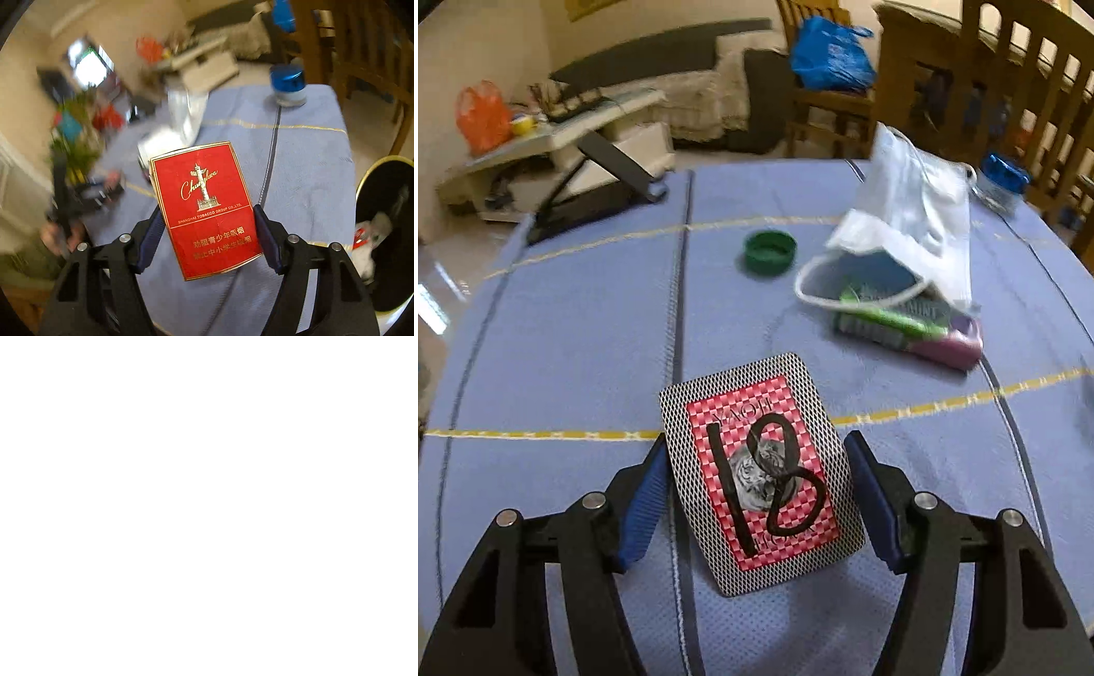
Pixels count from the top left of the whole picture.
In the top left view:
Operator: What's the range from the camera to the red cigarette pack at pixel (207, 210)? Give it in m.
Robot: 0.106
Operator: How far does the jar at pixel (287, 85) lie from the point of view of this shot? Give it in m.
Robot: 0.209
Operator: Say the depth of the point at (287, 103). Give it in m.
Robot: 0.234
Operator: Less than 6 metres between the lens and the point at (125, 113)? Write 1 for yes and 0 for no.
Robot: 1
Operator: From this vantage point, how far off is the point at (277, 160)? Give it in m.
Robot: 0.193
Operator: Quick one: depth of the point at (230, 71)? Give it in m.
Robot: 1.362
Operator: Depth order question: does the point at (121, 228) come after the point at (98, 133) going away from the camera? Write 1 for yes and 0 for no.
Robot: 0
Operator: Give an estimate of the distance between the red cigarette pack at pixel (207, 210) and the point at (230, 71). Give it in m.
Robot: 1.605
